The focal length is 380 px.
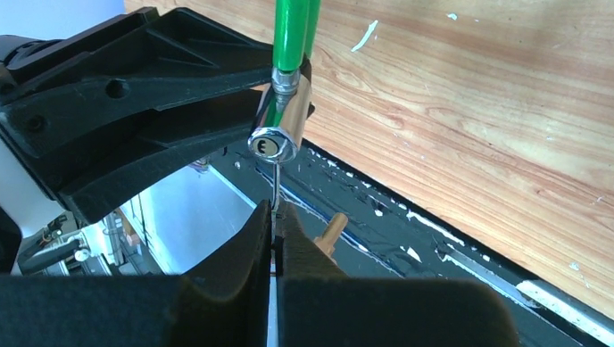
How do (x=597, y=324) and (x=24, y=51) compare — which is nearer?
(x=24, y=51)

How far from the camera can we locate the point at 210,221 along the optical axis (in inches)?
24.90

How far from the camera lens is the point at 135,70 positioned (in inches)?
6.86

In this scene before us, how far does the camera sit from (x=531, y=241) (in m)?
0.24

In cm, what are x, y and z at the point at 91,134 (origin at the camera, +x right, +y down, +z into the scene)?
(-10.0, -1.8, 17.3)

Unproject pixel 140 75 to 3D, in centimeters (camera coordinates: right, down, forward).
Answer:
(-7.0, -4.1, 15.7)

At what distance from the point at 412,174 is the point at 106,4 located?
669 millimetres

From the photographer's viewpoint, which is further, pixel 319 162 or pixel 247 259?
pixel 319 162

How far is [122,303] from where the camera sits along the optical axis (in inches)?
1.26

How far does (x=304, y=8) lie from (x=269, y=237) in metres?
0.08

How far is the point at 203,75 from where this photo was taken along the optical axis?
162mm

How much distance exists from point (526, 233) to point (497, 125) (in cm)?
7.0

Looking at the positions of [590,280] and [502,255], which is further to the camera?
[502,255]

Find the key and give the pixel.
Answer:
(276,185)

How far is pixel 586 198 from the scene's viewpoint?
212 millimetres

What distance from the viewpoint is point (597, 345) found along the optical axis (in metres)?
0.23

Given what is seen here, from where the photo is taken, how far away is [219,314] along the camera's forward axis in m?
0.04

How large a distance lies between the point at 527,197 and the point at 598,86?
0.238 feet
